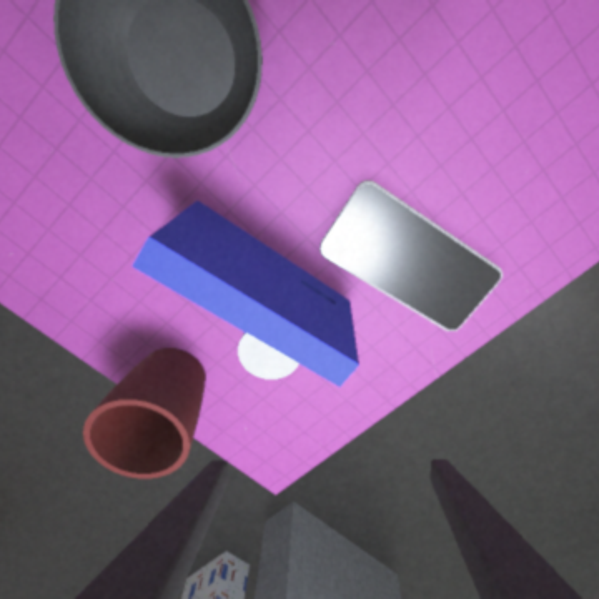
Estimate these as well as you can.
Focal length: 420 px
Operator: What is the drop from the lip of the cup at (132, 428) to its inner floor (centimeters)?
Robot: 8.8
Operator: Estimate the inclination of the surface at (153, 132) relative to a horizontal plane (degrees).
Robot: 60
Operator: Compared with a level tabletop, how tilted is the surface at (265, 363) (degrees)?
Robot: 0
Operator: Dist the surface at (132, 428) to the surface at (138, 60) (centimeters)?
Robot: 31.0
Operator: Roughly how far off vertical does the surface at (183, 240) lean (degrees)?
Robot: 0
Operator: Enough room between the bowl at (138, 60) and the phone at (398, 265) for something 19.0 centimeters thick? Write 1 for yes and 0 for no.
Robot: 0
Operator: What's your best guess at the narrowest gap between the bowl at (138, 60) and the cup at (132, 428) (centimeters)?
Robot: 18.2
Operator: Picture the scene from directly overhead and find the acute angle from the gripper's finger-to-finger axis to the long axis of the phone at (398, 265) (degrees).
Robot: 32
